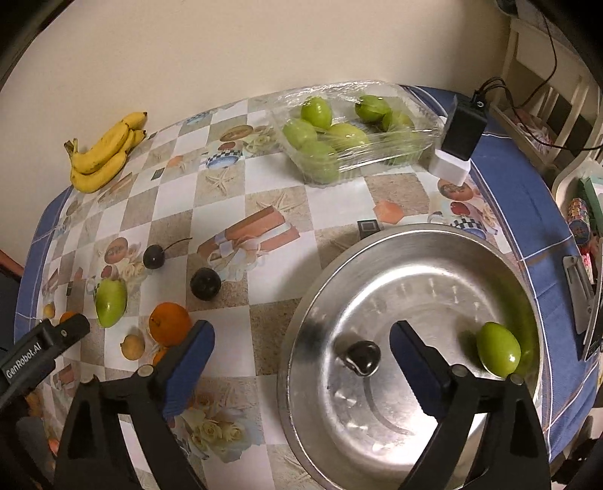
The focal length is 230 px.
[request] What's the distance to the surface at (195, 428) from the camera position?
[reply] approx. 14.9 cm
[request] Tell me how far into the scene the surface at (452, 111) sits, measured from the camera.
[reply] approx. 16.4 cm
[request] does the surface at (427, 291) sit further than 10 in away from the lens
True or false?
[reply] false
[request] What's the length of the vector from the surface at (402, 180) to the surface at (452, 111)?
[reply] approx. 10.3 cm
